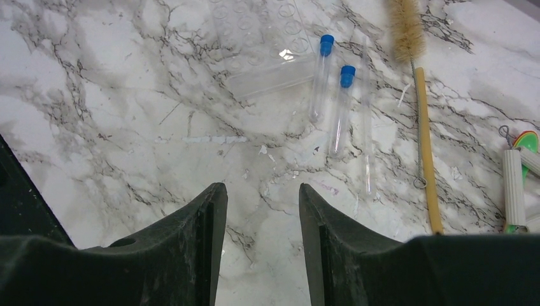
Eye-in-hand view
Looking at this photo, what's the depth of the spot at 226,94?
260 mm.

Looking at this photo, what's the depth of the white cylinder seen at 512,185?
198 mm.

Looking at this photo, what's the depth of the amber handle seen at 426,146?
226 mm.

Looking at this photo, what's the depth of the bristle brush seen at 407,29?
242 mm.

